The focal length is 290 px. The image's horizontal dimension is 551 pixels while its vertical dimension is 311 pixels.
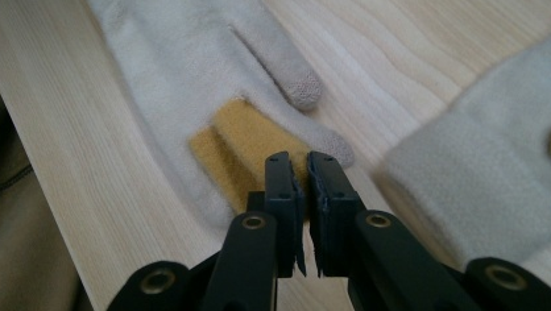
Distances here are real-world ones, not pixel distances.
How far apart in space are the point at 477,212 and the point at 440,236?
0.022 m

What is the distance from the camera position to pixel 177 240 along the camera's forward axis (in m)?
0.167

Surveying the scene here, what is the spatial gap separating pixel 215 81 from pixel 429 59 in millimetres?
129

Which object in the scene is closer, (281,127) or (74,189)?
(281,127)

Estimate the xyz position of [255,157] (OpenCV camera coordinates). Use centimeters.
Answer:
(-0.8, 0.1, 11.6)

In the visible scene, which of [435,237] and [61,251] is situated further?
[61,251]

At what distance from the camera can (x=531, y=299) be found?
0.164 ft

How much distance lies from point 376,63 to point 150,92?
5.24 inches

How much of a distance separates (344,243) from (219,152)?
71 millimetres

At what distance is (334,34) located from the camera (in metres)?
0.184

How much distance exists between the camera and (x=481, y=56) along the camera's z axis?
16.9cm

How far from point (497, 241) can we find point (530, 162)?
0.156 feet

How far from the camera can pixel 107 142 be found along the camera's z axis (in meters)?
0.187

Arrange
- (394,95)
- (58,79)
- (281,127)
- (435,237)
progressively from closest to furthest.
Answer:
(281,127)
(435,237)
(394,95)
(58,79)

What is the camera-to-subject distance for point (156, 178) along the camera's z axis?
0.580 ft

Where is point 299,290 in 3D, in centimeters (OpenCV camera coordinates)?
(1.3, 7.2, 15.3)

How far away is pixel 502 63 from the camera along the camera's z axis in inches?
6.56

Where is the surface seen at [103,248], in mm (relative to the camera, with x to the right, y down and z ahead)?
(-103, 56, 171)

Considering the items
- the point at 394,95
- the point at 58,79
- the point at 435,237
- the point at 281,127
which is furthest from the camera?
the point at 58,79

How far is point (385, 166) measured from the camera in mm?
162

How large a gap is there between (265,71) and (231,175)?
0.059 meters

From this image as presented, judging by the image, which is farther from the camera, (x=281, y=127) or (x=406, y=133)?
(x=406, y=133)

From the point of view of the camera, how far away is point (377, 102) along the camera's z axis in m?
0.171
